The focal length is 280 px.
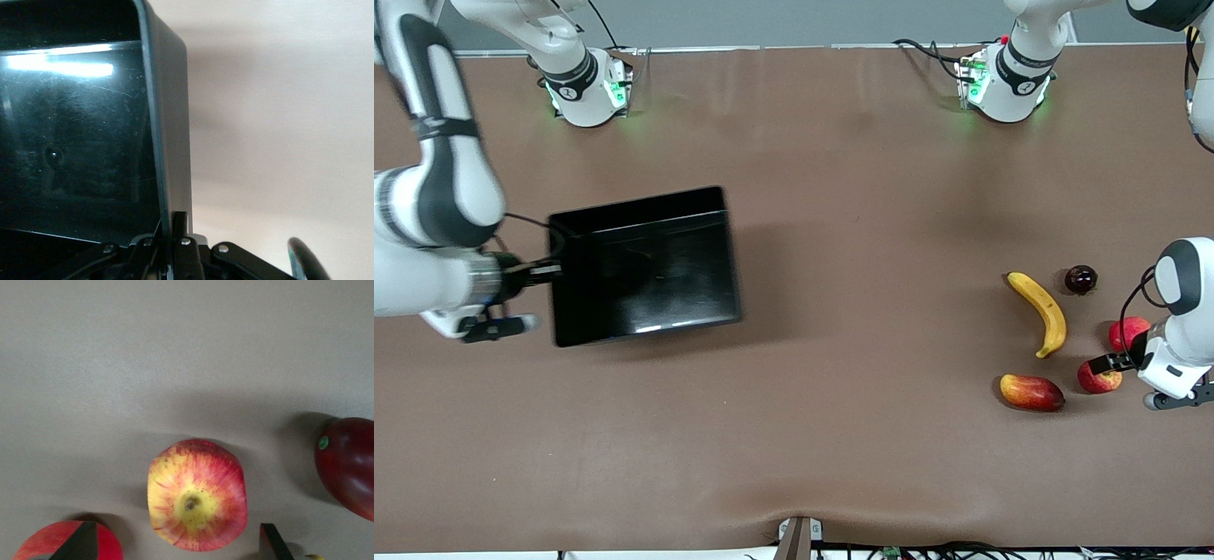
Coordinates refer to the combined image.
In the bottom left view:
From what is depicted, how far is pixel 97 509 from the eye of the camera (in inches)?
9.13

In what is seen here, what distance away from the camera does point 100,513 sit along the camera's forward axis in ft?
0.761

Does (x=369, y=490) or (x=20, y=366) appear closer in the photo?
(x=369, y=490)

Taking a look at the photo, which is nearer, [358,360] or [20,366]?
[358,360]

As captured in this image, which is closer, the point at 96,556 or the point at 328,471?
the point at 96,556

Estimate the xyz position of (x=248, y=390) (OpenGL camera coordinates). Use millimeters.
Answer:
(48, 23, -214)

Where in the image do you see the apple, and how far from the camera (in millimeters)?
[197, 495], 165 millimeters

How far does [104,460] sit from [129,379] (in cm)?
7.0

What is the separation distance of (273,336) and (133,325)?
107mm

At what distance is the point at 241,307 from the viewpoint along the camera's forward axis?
0.209 metres

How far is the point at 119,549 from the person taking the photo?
0.205 m

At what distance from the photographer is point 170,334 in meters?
0.215

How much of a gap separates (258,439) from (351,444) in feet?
0.220

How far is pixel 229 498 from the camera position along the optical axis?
0.159 m

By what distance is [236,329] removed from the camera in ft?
0.692

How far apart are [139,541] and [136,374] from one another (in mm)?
140

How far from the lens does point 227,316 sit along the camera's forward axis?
0.211 m

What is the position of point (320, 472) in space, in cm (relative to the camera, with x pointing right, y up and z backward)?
(9.2, -3.6, -18.5)
